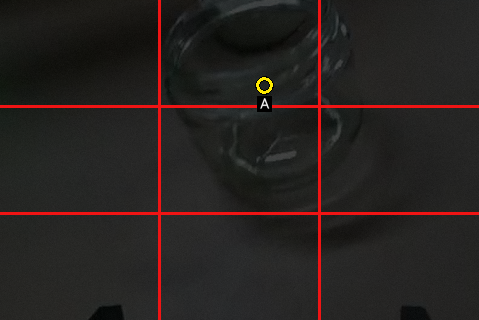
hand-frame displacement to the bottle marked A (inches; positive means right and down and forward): 0, -3, 1
